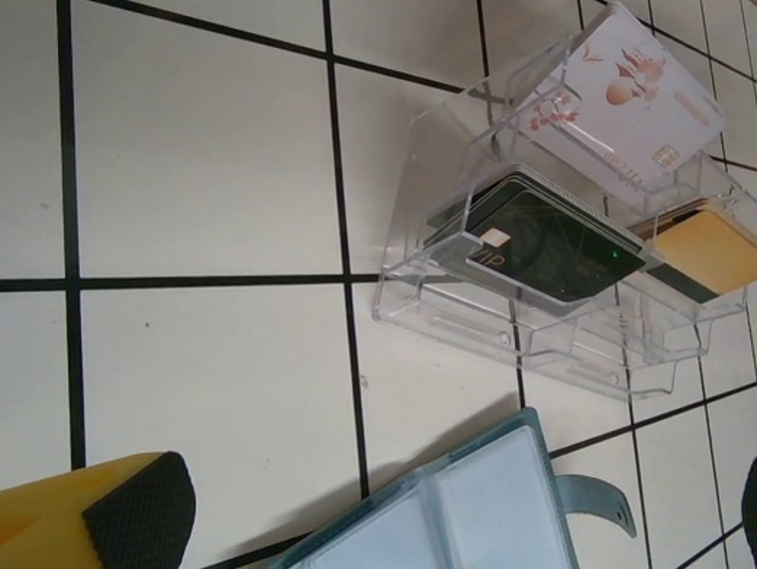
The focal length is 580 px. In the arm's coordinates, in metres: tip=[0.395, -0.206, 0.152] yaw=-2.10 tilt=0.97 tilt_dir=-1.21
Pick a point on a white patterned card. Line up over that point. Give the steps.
White patterned card: at (622, 102)
Going straight down, the gripper lands at: (189, 441)
Offset right in the picture ≈ 0.117 m
Offset up in the picture ≈ 0.130 m
Picture right, in the arm's axes = (cos(yaw), sin(yaw)) = (cos(-2.10), sin(-2.10)) = (-0.505, -0.863)
Picture up, in the arm's axes = (-sin(yaw), cos(yaw)) = (0.863, -0.505)
Move = offset right × picture right + offset up × picture up = 0.117 × (-0.505, -0.863) + 0.130 × (0.863, -0.505) = (0.053, -0.167) m
Goal = tip + move = (0.395, -0.206) + (0.053, -0.167) = (0.448, -0.373) m
Distance to move = √(0.053² + (-0.167)²) = 0.175 m
Lined up already (within 0.02 m)? 0.175 ≥ 0.02, so no
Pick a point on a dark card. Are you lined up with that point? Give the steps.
Dark card: at (543, 243)
Going straight down, the gripper lands at: (189, 441)
Offset right in the picture ≈ 0.113 m
Offset up in the picture ≈ 0.080 m
Picture right, in the arm's axes = (cos(yaw), sin(yaw)) = (cos(-2.10), sin(-2.10)) = (-0.505, -0.863)
Picture up, in the arm's axes = (-sin(yaw), cos(yaw)) = (0.863, -0.505)
Move = offset right × picture right + offset up × picture up = 0.113 × (-0.505, -0.863) + 0.080 × (0.863, -0.505) = (0.012, -0.138) m
Goal = tip + move = (0.395, -0.206) + (0.012, -0.138) = (0.407, -0.344) m
Distance to move = √(0.012² + (-0.138)²) = 0.139 m
Lined up (within 0.02 m)? 0.139 ≥ 0.02, so no
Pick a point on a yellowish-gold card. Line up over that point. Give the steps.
Yellowish-gold card: at (717, 251)
Going straight down, the gripper lands at: (189, 441)
Offset right in the picture ≈ 0.216 m
Offset up in the picture ≈ 0.090 m
Picture right, in the arm's axes = (cos(yaw), sin(yaw)) = (cos(-2.10), sin(-2.10)) = (-0.505, -0.863)
Picture up, in the arm's axes = (-sin(yaw), cos(yaw)) = (0.863, -0.505)
Move = offset right × picture right + offset up × picture up = 0.216 × (-0.505, -0.863) + 0.090 × (0.863, -0.505) = (-0.031, -0.232) m
Goal = tip + move = (0.395, -0.206) + (-0.031, -0.232) = (0.364, -0.438) m
Distance to move = √((-0.031)² + (-0.232)²) = 0.234 m
Lined up already (within 0.02 m)? 0.234 ≥ 0.02, so no
